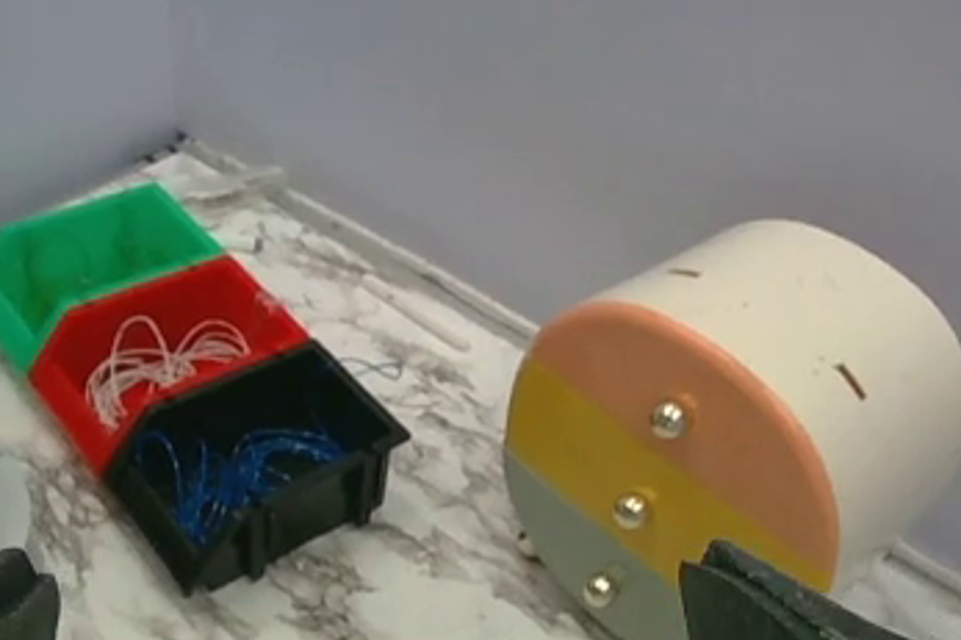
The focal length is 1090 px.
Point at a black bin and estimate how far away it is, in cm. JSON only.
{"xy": [297, 389], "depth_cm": 83.3}
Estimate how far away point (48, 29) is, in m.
0.988
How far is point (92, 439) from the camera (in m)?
0.771
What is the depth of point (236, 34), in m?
1.046
